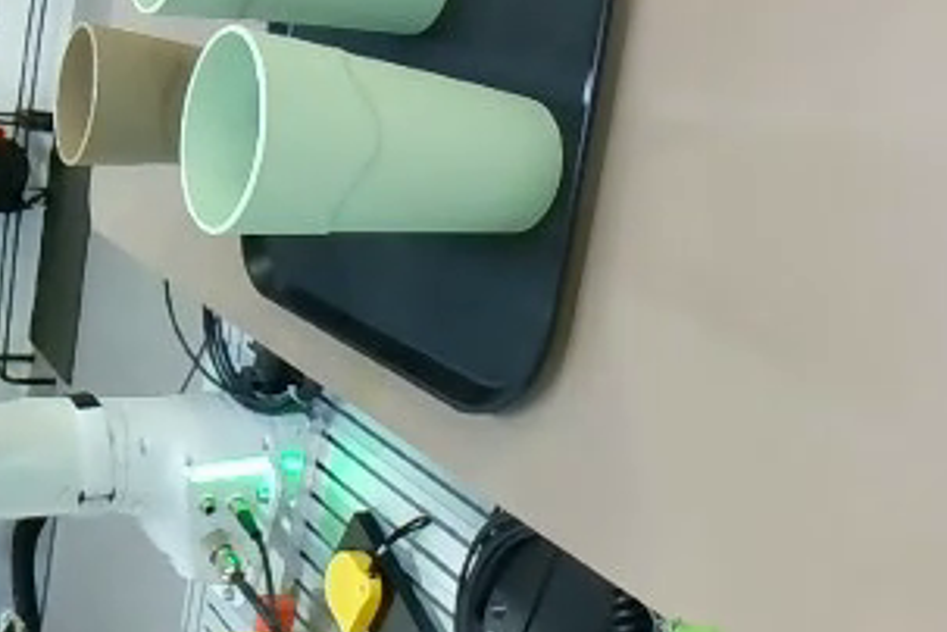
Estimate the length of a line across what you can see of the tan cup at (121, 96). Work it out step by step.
Physical size ≈ 7.9 cm
Opposite edges: (109, 165), (133, 33)
Size in pixels = √((133 - 109)² + (165 - 33)²) = 134 px
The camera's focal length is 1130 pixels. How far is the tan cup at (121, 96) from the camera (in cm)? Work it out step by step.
Distance from the camera = focal length × physical size / size in pixels = 1130 × 7.9 / 134 = 66.6 cm
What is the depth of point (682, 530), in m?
0.444
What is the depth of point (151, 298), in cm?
336.6
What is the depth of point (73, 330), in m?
4.084
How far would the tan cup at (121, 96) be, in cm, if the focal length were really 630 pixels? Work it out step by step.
Distance from the camera = focal length × physical size / size in pixels = 630 × 7.9 / 134 = 37.1 cm
